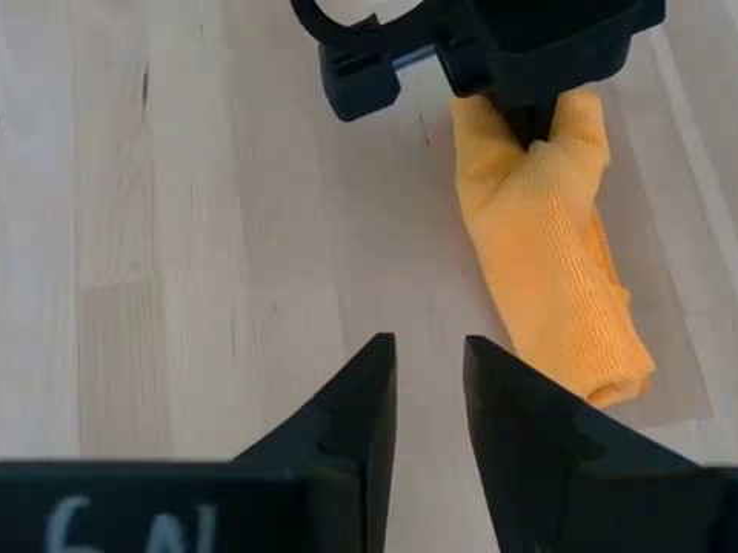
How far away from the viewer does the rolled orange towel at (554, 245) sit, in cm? approximately 24.0cm
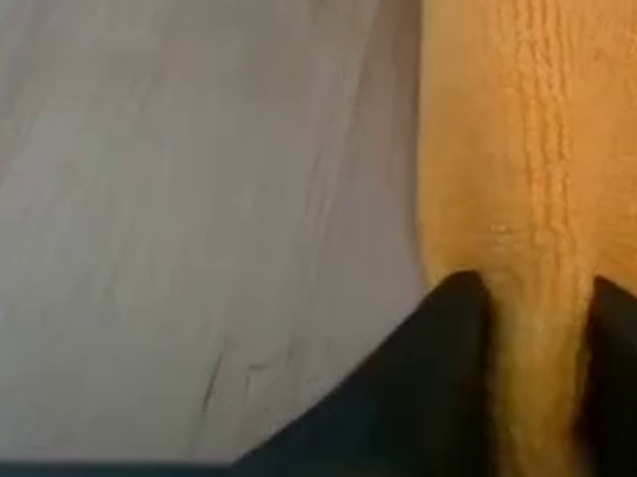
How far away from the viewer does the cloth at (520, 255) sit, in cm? approximately 9.9cm
